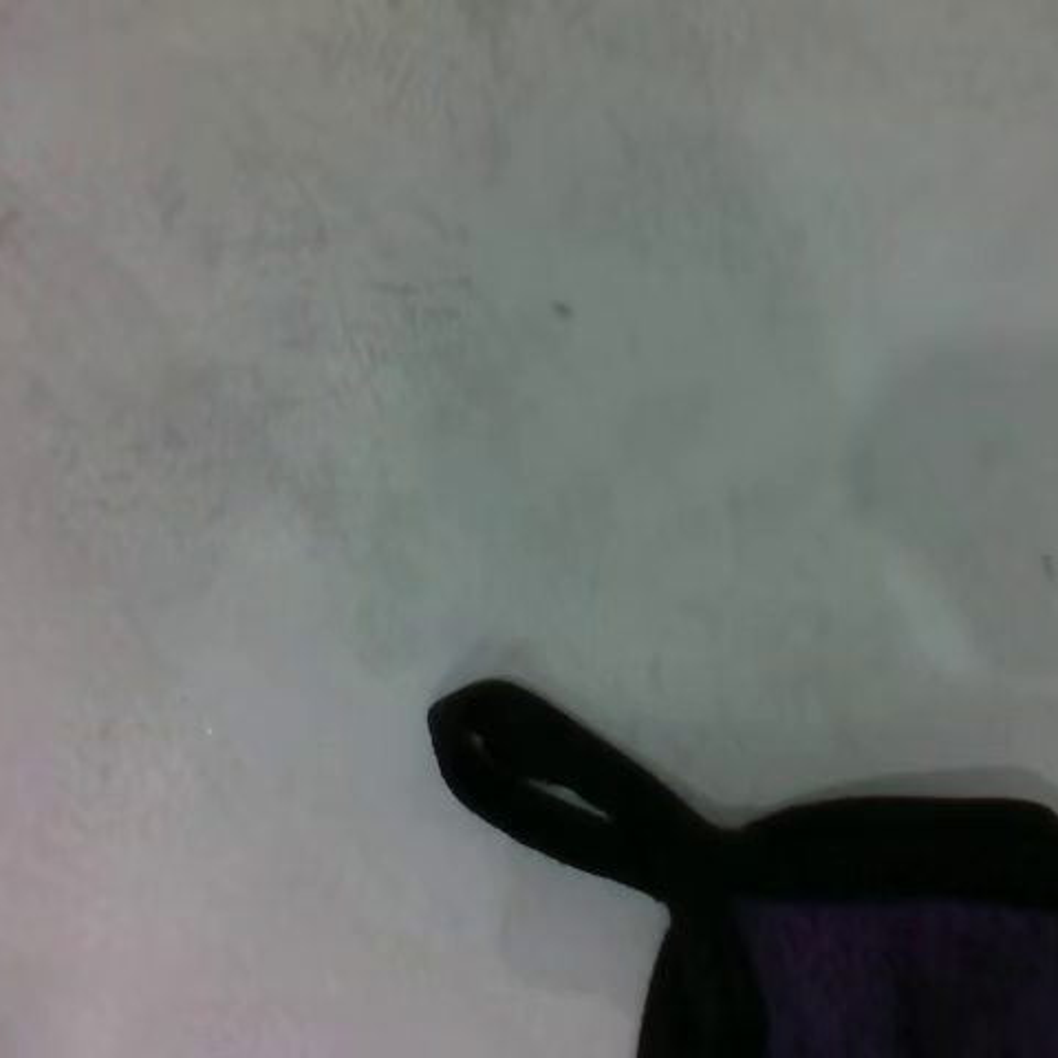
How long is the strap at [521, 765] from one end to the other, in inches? approximately 1.8 inches
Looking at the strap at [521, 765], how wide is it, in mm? approximately 18 millimeters
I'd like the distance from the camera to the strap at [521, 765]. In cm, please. approximately 19.4 centimeters
